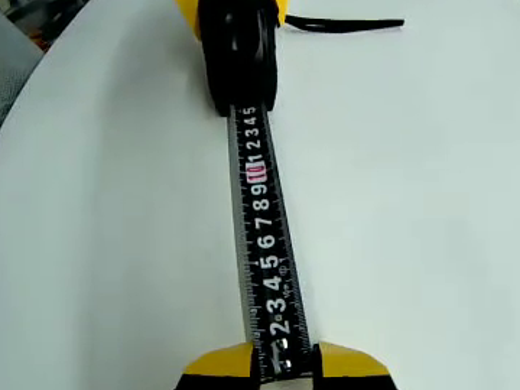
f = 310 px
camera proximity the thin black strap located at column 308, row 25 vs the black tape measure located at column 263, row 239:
the black tape measure
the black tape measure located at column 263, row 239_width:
1 inch
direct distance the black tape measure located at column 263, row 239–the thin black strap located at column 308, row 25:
9 inches
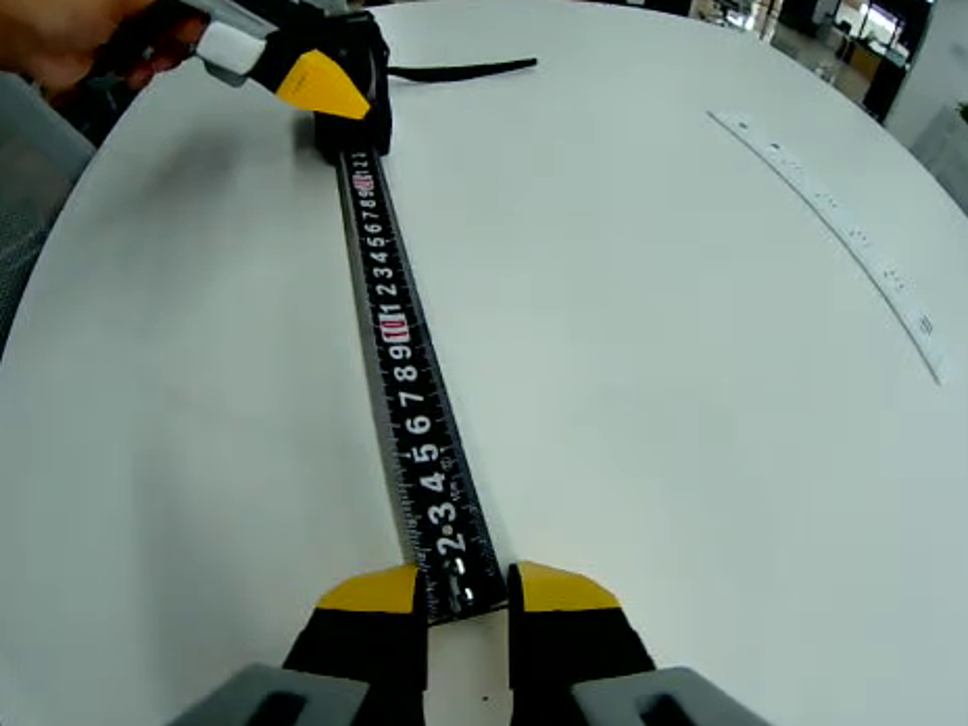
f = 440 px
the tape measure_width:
1 inch
